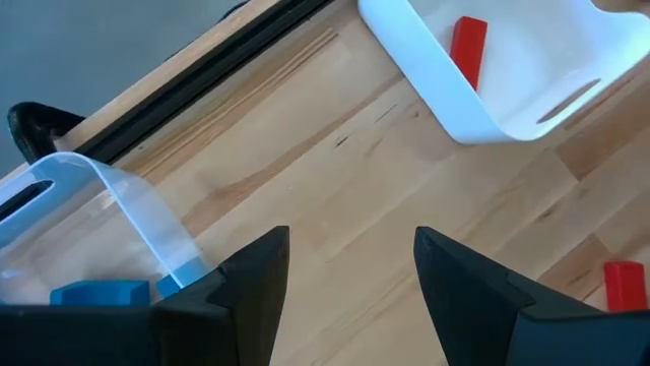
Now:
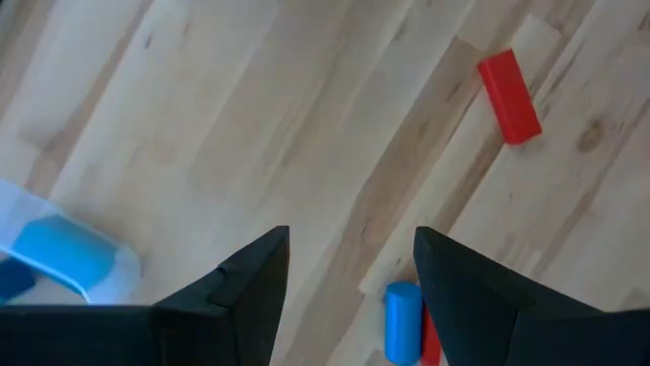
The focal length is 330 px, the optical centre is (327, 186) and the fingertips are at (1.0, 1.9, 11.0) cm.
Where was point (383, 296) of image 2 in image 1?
out of view
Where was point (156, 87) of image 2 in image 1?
[331, 182]
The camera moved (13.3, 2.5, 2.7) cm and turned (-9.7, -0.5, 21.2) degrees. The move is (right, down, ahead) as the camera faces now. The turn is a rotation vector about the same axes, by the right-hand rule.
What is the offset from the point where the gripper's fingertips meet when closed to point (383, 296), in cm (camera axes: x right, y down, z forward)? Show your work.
In image 1: out of view, so can't triangulate
Depth ≈ 29.6 cm
Right of the camera = (x − centre x) × depth ÷ focal length = (383 − 327) × 29.6 ÷ 330 = 5.0 cm
Down from the camera = (y − centre y) × depth ÷ focal length = (296 − 186) × 29.6 ÷ 330 = 9.9 cm
Offset = (right, down, depth) − fingertips = (5.0, 9.9, 29.6) − (1.0, 1.9, 11.0) = (4.0, 8.0, 18.6) cm
If I closed now, would that point be between the fingertips? no
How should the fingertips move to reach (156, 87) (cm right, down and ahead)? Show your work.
In image 1: (331, 182)
Lens distortion: small
Corrected for the turn = (331, 182) rotated by (9.7, 0.5, -21.2) degrees = (322, 125)
Parallax in x = 322 − 156 = 166 px
Pixels from centre = 322 − 327 = -5 px
Depth = (focal length × move right − pixels from centre × move ahead) ÷ parallax = (330 × 13.3 − (-5) × 2.7) ÷ 166 = (4389 − (-13.5)) ÷ 166 = 4402.5 ÷ 166 = 26.5 cm
Right of the camera = (x − centre x) × depth ÷ focal length = (156 − 327) × 26.5 ÷ 330 = -13.7 cm
Down from the camera = (y − centre y) × depth ÷ focal length = (87 − 186) × 26.5 ÷ 330 = -8.0 cm
Offset = (right, down, depth) − fingertips = (-13.7, -8.0, 26.5) − (1.0, 1.9, 11.0) = (-14.7, -9.9, 15.5) cm
If I closed now, would that point be between the fingertips? no
